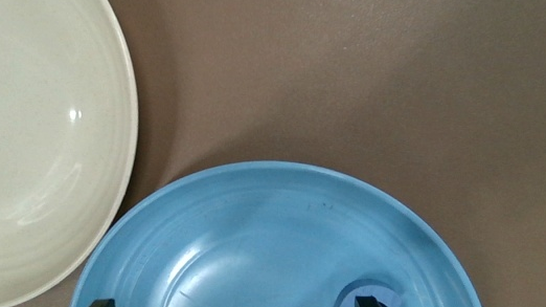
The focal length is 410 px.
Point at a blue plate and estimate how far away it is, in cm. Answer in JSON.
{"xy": [240, 257], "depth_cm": 20.6}
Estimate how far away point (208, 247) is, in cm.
20.6
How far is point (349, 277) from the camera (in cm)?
20.2
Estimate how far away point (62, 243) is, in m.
0.21
